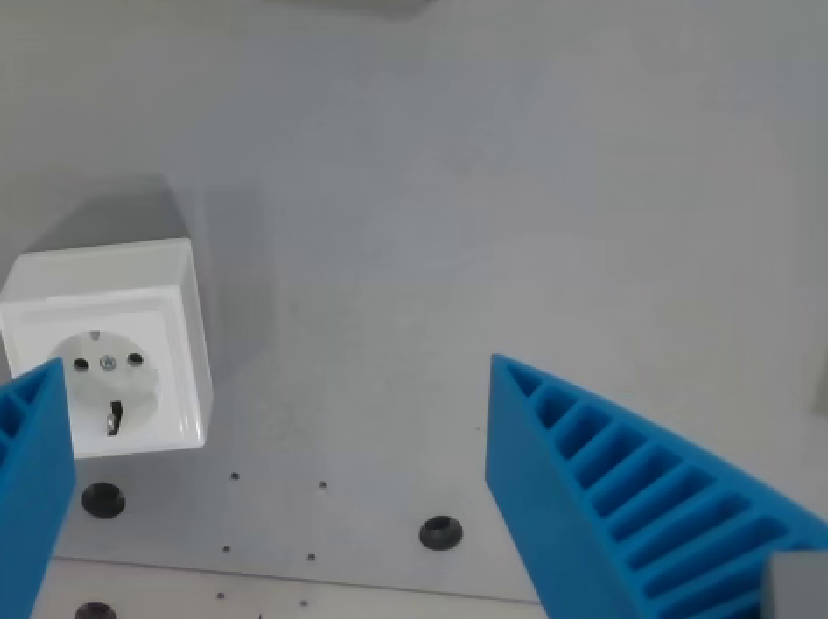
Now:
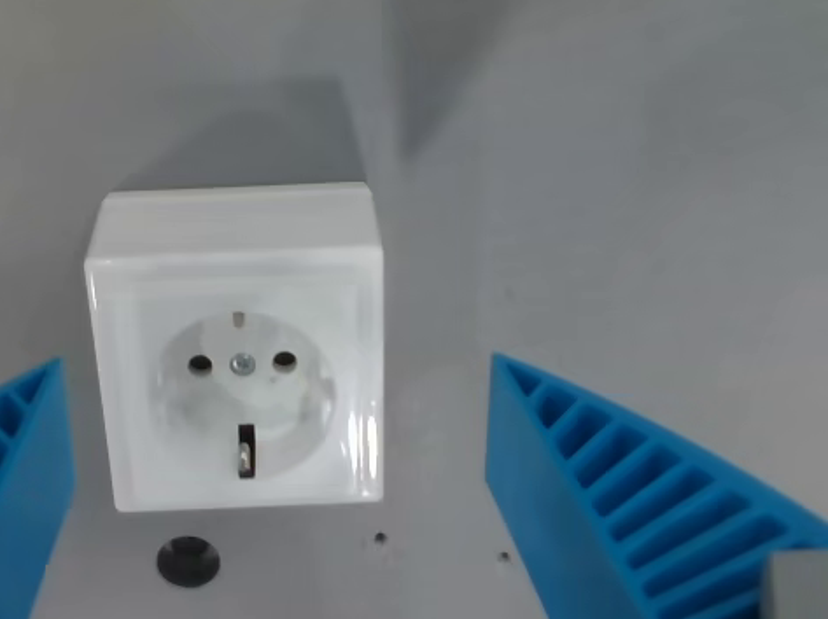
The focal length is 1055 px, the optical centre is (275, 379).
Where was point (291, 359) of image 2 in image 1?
[139, 358]
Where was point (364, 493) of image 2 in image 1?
[190, 442]
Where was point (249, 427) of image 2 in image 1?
[118, 403]
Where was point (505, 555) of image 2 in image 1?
[323, 484]
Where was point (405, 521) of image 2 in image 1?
[250, 464]
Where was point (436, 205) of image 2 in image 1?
[238, 249]
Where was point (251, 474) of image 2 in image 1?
[114, 433]
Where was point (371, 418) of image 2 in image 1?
[186, 393]
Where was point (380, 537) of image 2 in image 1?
[234, 476]
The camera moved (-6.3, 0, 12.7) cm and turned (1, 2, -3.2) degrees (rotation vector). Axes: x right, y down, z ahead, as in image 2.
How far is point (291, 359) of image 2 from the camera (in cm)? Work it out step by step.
Match in image 1: (139, 358)
Lens distortion: small
With the camera's turn undone = (139, 358) rotated by (-1, -2, 3.2) degrees = (102, 368)
Shift in x = 102 - 291 = -189 px
Pixels from centre = 102 - 275 = -173 px
Depth = (focal length * move right - pixels from centre * move ahead) / shift = (1055 * (-6.3) - (-173) * 12.7) / (-189) = (-6646.5 - (-2197.1)) / (-189) = -4449.4 / (-189) = 23.5 cm
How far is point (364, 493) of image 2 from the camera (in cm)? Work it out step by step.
Match in image 1: (190, 442)
Lens distortion: small
With the camera's turn undone = (190, 442) rotated by (-1, -2, 3.2) degrees = (149, 455)
Shift in x = 149 - 364 = -215 px
Pixels from centre = 149 - 275 = -126 px
Depth = (focal length * move right - pixels from centre * move ahead) / shift = (1055 * (-6.3) - (-126) * 12.7) / (-215) = (-6646.5 - (-1600.2)) / (-215) = -5046.3 / (-215) = 23.5 cm
